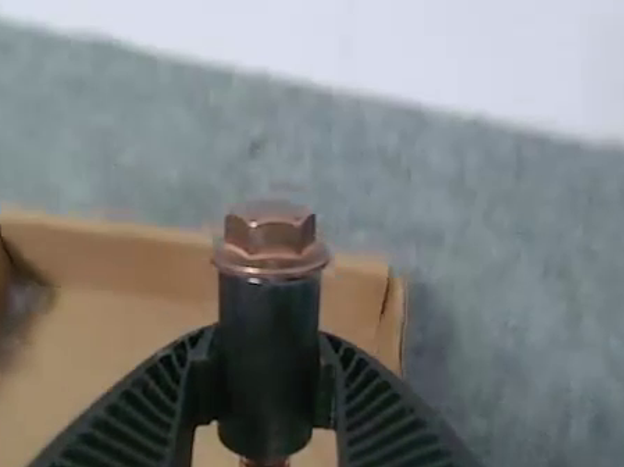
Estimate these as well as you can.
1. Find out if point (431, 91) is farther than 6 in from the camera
yes
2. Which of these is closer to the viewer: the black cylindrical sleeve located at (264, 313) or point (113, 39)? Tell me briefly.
It looks like the black cylindrical sleeve located at (264, 313) is nearer.
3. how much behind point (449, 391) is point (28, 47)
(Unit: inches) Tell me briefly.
About 5.5 in further away.
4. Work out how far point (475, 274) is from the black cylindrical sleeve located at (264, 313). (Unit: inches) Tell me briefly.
Around 7.1 in.
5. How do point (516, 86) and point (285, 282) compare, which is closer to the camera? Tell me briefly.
The closer one is point (285, 282).
